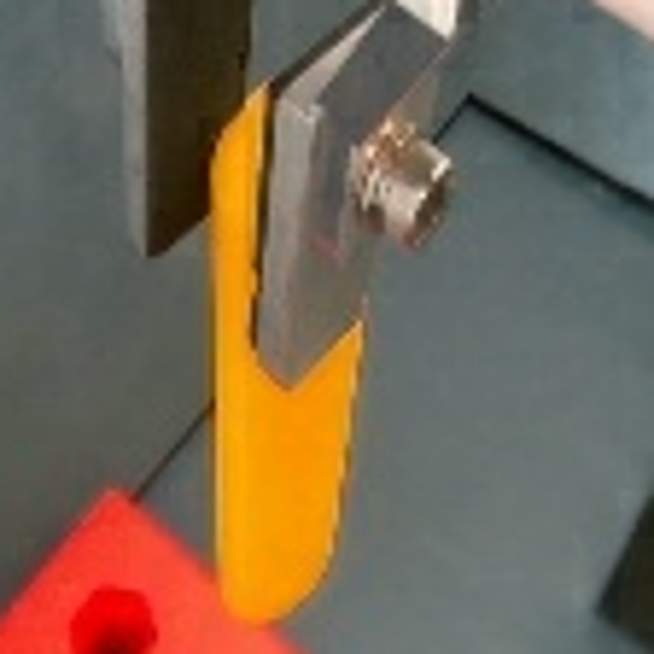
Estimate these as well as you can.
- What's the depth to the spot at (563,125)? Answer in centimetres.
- 64.6 cm
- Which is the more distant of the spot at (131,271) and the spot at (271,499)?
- The spot at (131,271)
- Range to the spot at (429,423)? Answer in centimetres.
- 52.5 cm
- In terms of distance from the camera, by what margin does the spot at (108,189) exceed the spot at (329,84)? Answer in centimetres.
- 36.2 cm
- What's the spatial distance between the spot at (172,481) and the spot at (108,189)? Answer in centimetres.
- 12.1 cm
